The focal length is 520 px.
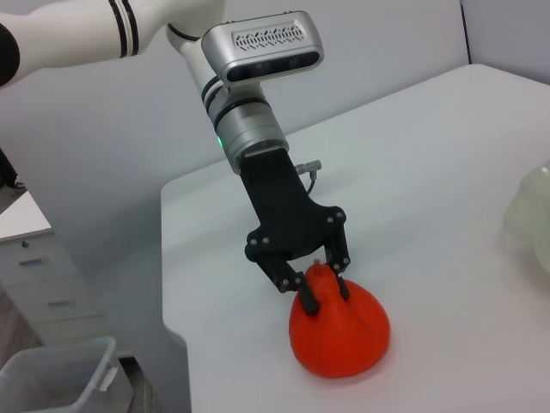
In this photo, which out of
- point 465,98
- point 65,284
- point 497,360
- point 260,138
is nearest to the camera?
point 497,360

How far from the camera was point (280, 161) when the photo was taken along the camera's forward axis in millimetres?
442

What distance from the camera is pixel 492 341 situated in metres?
0.399

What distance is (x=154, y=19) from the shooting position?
18.86 inches

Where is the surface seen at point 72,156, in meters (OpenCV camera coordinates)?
(-0.339, -0.084, 0.854)

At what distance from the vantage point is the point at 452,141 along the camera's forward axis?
0.705 m

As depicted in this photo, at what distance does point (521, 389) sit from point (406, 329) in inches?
4.02

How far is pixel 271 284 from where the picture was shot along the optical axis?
1.816 ft

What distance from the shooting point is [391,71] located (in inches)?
36.28

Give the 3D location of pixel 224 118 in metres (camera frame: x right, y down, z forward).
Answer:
(-0.050, -0.080, 0.466)

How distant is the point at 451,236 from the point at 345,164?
25.1 cm

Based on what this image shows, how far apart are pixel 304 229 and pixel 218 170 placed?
1.588 ft

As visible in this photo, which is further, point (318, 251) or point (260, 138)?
point (318, 251)

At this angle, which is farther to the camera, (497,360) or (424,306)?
(424,306)

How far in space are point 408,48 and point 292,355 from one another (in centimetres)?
64.6

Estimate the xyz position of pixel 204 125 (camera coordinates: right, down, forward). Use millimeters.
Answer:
(-129, -140, 883)

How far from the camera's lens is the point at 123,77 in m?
0.817

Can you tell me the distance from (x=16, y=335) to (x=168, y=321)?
1.886 m

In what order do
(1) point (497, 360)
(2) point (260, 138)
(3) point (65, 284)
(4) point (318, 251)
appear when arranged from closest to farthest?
1. (1) point (497, 360)
2. (2) point (260, 138)
3. (4) point (318, 251)
4. (3) point (65, 284)

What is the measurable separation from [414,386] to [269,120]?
0.811ft

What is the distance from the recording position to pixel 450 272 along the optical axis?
1.580 ft

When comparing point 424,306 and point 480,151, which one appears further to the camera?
point 480,151

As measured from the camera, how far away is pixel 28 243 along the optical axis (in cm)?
155.3
